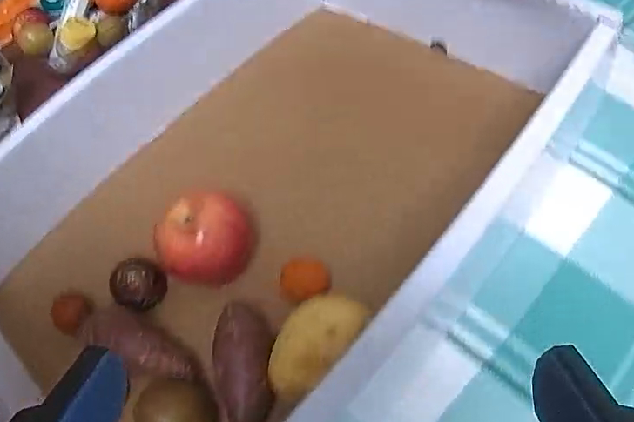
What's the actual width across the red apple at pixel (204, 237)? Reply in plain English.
Around 6.8 centimeters, I'd say.

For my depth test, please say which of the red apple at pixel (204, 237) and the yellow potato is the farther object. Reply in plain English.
The red apple is further.

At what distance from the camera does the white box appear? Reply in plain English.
The camera is 39.2 centimeters from the white box.

